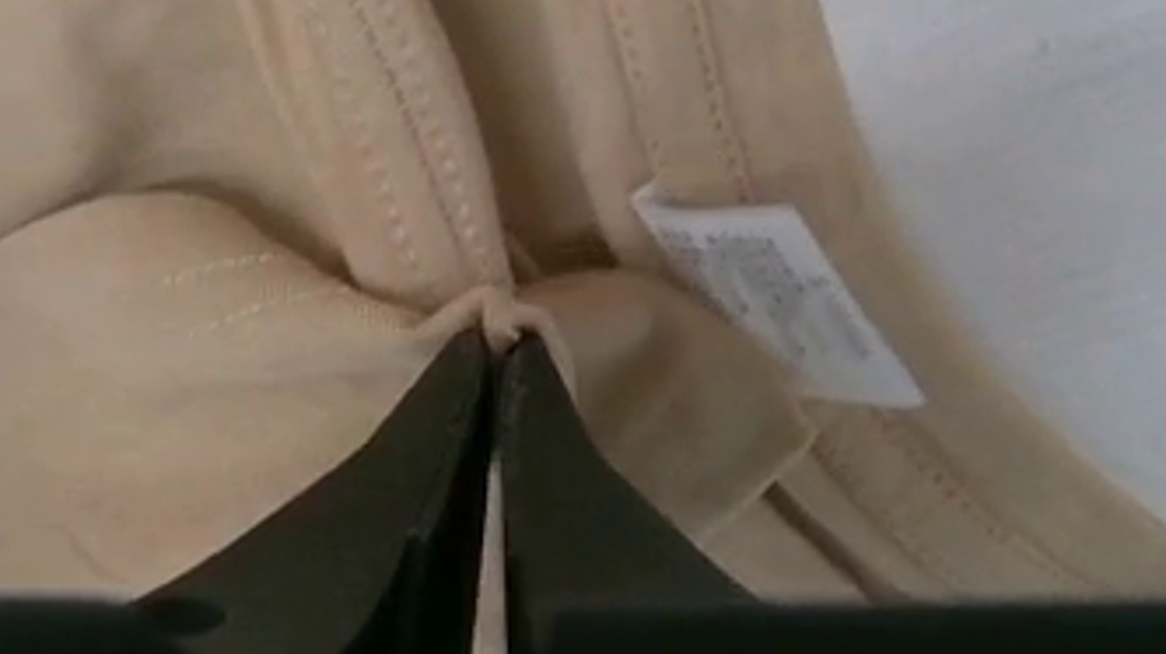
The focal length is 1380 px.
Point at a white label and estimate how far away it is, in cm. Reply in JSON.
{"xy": [765, 292], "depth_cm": 15.8}
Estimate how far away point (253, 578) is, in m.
0.083
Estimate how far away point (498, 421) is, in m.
0.119
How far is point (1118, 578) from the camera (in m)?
0.186
